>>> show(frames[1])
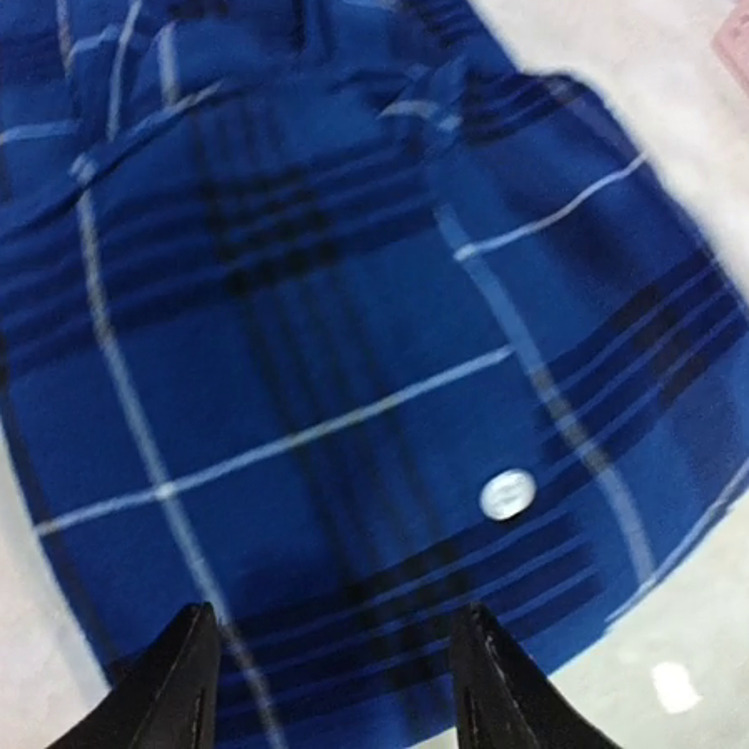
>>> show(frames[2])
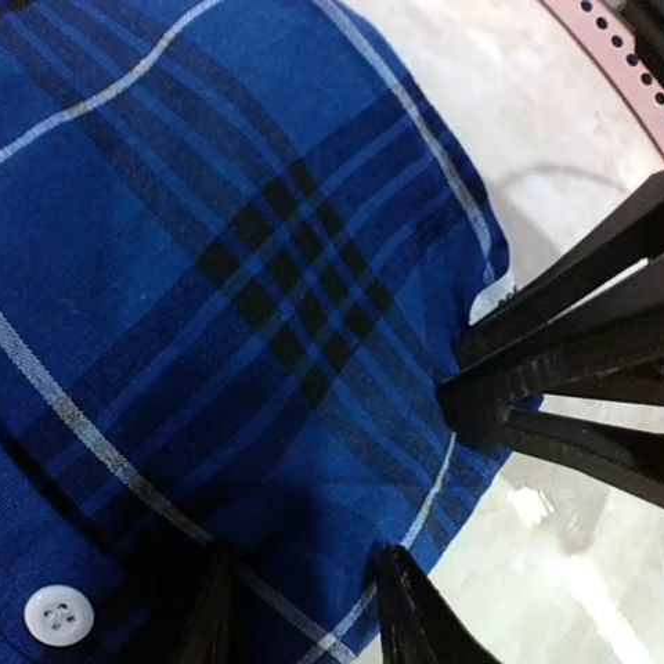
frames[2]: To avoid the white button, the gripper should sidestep right.
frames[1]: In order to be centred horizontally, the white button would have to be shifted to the left.
